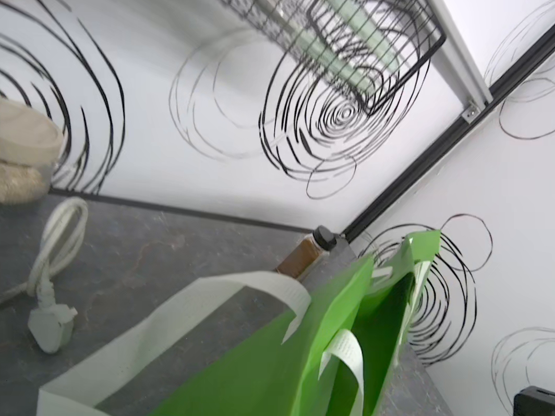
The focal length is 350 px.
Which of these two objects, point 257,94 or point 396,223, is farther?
point 396,223

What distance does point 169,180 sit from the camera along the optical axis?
0.544 meters

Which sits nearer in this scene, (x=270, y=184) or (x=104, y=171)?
(x=104, y=171)

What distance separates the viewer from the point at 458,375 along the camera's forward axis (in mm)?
712

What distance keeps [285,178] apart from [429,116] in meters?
0.335

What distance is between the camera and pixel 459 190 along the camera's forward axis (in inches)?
30.69

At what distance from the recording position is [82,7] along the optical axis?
360 millimetres

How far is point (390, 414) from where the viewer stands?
1.751 feet

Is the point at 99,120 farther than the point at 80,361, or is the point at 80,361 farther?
the point at 99,120

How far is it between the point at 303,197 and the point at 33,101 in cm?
47.1

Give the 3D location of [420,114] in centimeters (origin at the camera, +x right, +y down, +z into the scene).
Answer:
(29.4, -17.5, 71.6)

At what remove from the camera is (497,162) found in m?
0.737

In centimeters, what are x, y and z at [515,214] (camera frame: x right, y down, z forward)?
(49.4, 1.5, 69.8)

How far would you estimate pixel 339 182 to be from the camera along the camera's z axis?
75.7 centimetres

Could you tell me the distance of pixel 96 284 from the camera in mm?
376

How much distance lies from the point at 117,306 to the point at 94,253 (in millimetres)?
66

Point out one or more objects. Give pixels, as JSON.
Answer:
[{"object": "white plug cord", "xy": [47, 271]}]

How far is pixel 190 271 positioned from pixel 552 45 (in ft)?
2.601
